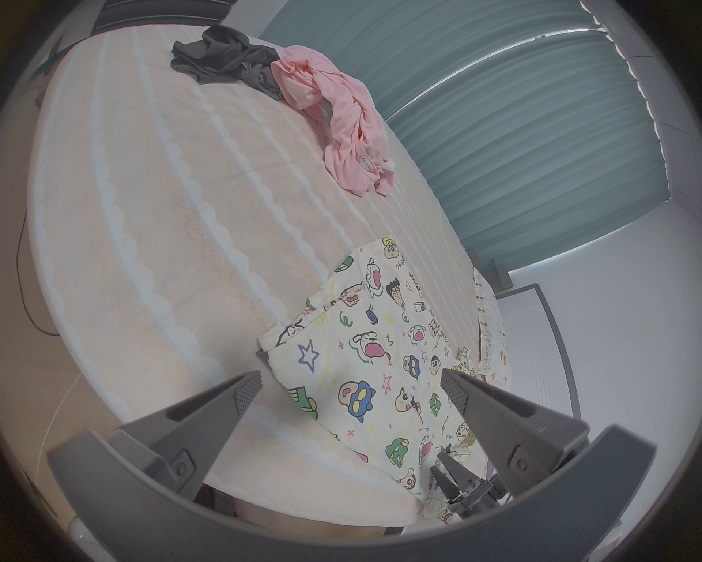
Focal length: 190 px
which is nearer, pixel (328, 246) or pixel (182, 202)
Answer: Pixel (182, 202).
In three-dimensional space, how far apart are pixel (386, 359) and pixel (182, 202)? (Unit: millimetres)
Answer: 281 millimetres.
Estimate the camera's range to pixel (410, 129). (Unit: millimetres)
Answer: 1129 millimetres.
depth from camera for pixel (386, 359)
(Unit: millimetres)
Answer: 230 millimetres.
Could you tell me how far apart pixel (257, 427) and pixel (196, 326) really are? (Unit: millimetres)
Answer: 93 millimetres.
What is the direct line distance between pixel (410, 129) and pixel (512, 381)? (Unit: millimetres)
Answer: 1775 millimetres.
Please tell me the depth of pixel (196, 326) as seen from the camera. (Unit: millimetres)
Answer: 117 millimetres.
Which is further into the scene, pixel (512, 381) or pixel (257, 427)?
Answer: Pixel (512, 381).
